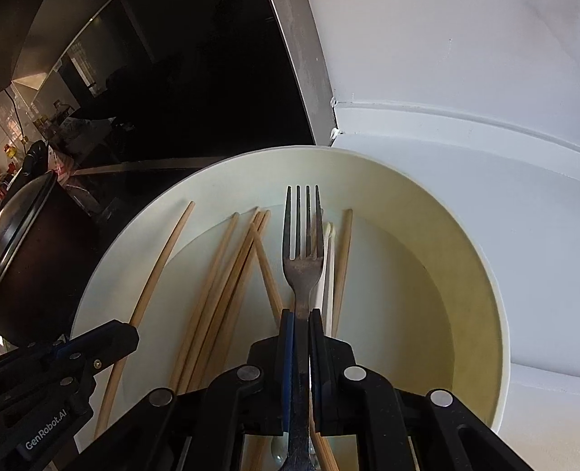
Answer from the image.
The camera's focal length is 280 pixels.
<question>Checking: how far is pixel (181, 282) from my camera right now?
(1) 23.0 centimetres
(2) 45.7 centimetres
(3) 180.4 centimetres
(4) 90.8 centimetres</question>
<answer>(1) 23.0 centimetres</answer>
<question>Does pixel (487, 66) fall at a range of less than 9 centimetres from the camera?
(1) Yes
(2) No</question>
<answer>(2) No</answer>
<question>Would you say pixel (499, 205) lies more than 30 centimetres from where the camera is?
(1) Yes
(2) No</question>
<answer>(2) No</answer>
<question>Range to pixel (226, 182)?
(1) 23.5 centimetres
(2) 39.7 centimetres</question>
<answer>(1) 23.5 centimetres</answer>
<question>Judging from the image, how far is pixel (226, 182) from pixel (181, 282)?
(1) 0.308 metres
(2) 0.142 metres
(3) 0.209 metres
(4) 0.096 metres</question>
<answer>(4) 0.096 metres</answer>
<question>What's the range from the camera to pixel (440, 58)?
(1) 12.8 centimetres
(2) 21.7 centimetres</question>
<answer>(2) 21.7 centimetres</answer>
